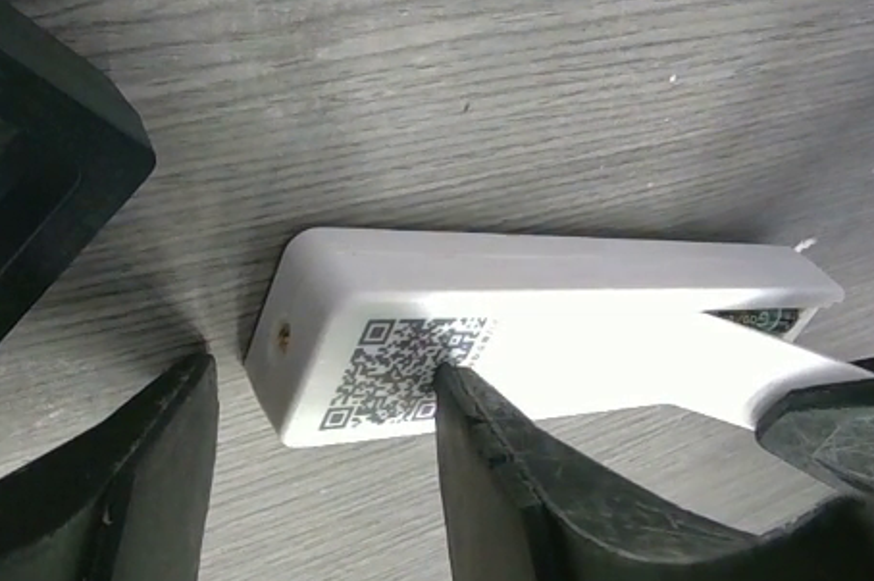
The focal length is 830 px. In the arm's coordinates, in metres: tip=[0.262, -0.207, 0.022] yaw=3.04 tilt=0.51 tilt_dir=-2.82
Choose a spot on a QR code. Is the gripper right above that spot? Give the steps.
QR code: pixel (385, 391)
Going straight down, the gripper lands at: (319, 375)
Offset right in the picture ≈ 0.008 m
Offset up in the picture ≈ 0.002 m
Picture right, in the arm's axes = (cos(yaw), sin(yaw)) = (cos(3.04), sin(3.04)) = (-0.995, 0.101)
Picture up, in the arm's axes = (-sin(yaw), cos(yaw)) = (-0.101, -0.995)
Move = offset right × picture right + offset up × picture up = 0.008 × (-0.995, 0.101) + 0.002 × (-0.101, -0.995) = (-0.008, -0.001) m
Target = tip + move = (0.262, -0.207) + (-0.008, -0.001) = (0.254, -0.208) m
Length of the move = √((-0.008)² + (-0.001)²) = 0.008 m
Lined up (within 0.02 m)? 0.008 < 0.02, so yes
